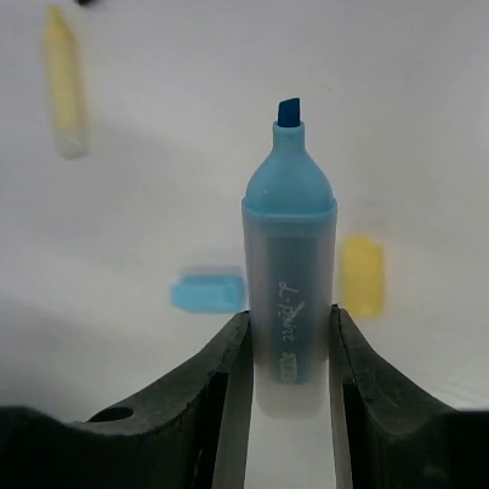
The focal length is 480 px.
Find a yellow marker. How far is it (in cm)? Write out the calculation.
Pixel: (62, 67)
Opposite edges: (56, 8), (74, 158)
Apparent size = sqrt((74 - 56)**2 + (158 - 8)**2) = 151 px
Real size ~ 10.5 cm
Depth = focal length * real size / apparent size = 480 * 10.5 / 151 = 33.4 cm
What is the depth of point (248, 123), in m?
0.289
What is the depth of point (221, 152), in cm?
29.6
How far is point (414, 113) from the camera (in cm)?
25.6
